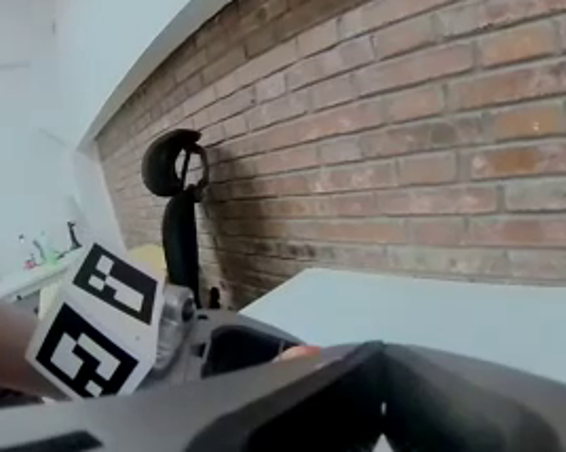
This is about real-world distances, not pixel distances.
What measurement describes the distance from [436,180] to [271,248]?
1.738 feet

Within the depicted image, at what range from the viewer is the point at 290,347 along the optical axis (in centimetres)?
26.5

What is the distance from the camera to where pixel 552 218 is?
35.3 centimetres

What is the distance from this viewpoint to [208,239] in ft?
3.913

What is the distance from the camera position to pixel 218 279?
4.099 ft

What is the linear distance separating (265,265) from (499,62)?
0.790 m

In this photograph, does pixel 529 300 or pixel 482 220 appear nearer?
pixel 529 300

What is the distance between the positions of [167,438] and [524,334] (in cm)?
43.7

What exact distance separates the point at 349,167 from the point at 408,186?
0.133 metres

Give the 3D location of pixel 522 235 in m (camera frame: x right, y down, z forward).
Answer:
(0.358, 0.022, 0.396)

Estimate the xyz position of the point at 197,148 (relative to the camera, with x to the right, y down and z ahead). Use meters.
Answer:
(-0.229, -0.196, 0.867)

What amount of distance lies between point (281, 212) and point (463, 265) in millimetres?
462

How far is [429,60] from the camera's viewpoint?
419 mm

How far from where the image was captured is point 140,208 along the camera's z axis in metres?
1.701

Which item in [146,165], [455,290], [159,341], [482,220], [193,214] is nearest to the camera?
[159,341]

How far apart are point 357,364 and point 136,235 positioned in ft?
6.678

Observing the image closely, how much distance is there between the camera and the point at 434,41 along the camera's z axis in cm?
40.3

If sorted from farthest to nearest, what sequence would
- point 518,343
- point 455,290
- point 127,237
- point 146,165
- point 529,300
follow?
point 127,237, point 146,165, point 455,290, point 529,300, point 518,343

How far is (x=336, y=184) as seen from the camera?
65.2 centimetres

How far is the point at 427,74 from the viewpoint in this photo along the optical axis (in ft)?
1.414

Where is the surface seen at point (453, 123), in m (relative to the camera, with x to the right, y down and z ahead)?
(0.253, -0.159, 0.427)

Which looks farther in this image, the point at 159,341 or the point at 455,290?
the point at 455,290

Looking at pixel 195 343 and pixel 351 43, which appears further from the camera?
pixel 351 43
